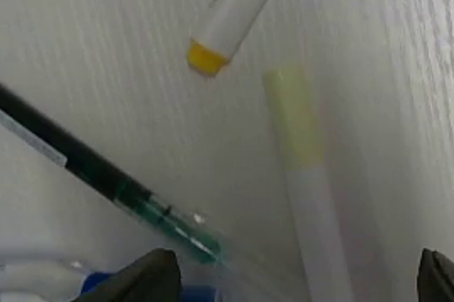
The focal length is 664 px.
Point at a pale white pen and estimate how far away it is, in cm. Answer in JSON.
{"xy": [321, 243], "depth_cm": 20.6}
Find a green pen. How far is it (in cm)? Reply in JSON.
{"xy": [63, 152], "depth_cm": 20.1}
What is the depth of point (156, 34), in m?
0.200
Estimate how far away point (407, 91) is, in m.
0.197
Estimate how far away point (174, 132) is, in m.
0.204
